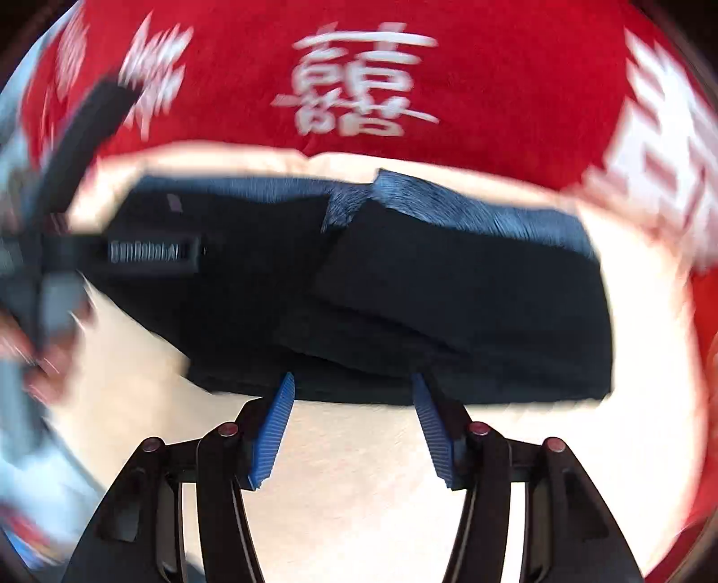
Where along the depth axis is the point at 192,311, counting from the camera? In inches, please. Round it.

7 inches.

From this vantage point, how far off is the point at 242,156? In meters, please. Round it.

0.25 meters.

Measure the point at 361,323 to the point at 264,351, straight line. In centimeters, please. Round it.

Roughly 6 centimeters.

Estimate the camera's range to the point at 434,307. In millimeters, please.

About 167 millimeters from the camera.

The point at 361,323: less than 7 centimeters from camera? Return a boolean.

False

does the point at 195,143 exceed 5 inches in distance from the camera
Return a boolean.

True

